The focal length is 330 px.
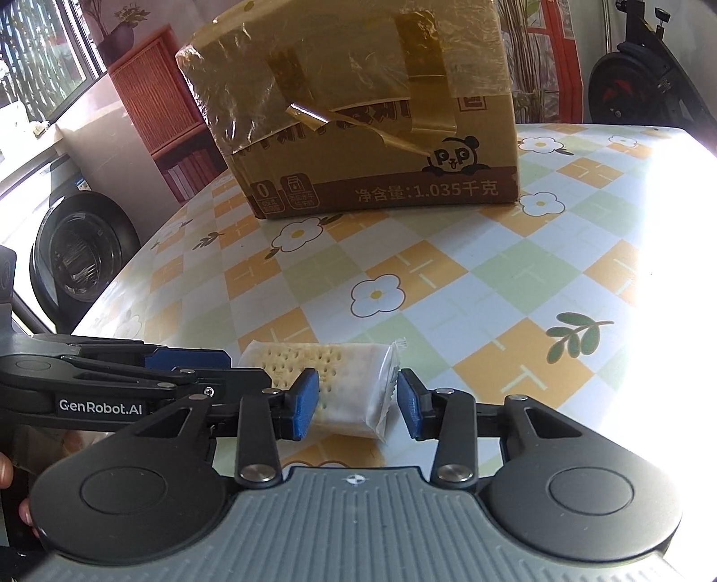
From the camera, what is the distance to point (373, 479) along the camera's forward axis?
0.182 feet

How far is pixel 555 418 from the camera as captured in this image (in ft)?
0.232

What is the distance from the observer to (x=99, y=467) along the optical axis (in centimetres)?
4.5

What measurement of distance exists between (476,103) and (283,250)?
0.217 metres

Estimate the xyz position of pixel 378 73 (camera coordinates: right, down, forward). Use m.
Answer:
(0.017, -0.165, 0.209)

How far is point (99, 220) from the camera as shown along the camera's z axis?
92.7 centimetres

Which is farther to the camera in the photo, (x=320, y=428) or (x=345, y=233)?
(x=345, y=233)

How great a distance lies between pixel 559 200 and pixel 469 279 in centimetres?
12.5

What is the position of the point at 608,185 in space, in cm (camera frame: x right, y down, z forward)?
(23.5, -10.2, 23.3)

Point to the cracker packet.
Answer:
(341, 381)

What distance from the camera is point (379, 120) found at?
0.241 meters

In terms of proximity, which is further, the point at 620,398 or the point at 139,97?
the point at 139,97

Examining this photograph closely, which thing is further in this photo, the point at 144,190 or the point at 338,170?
the point at 144,190

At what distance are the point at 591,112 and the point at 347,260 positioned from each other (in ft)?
4.257

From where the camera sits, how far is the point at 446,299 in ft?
0.683

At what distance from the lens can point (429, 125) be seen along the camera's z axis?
18.9 centimetres

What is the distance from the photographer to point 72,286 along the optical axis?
1.106 m

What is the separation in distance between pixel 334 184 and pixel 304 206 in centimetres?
4.7
